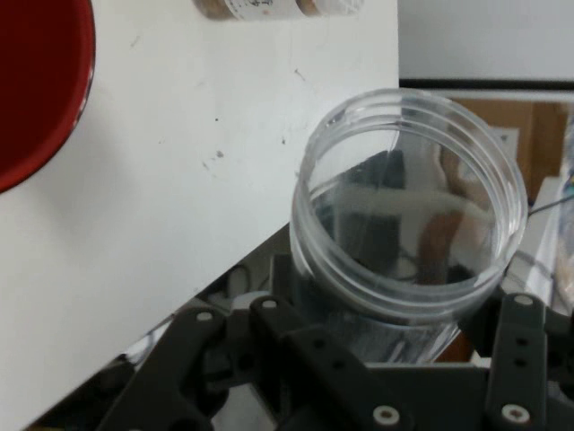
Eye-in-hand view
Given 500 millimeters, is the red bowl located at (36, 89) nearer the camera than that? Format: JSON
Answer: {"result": true}
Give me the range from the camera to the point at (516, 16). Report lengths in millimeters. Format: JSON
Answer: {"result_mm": 829}
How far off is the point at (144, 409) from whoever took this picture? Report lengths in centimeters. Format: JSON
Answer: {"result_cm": 10.1}
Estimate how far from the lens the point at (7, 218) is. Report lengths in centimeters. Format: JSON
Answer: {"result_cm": 31.3}
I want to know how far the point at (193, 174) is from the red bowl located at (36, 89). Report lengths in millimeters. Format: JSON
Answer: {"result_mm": 171}
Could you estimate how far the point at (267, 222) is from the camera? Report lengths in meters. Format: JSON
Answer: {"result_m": 0.534}
